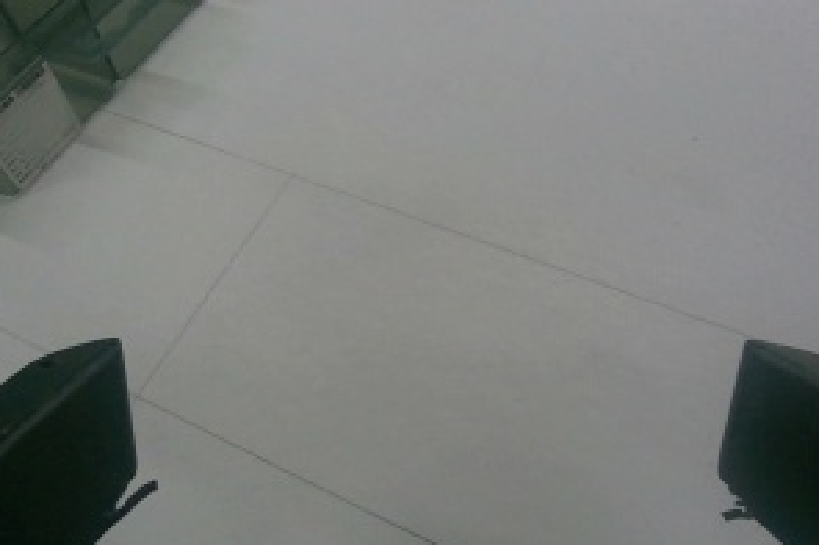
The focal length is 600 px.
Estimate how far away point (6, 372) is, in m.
0.180
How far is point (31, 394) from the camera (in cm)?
7.2
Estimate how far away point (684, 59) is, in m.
0.233
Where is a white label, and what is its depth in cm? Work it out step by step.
Location: (29, 128)
Opposite edges: (5, 97), (57, 151)
Apparent size = √((57 - 5)² + (151 - 97)²) = 75 px
Physical size ≈ 2.5 cm
Distance from the camera = focal length · physical size / apparent size = 600 · 2.5 / 75 = 20.0 cm
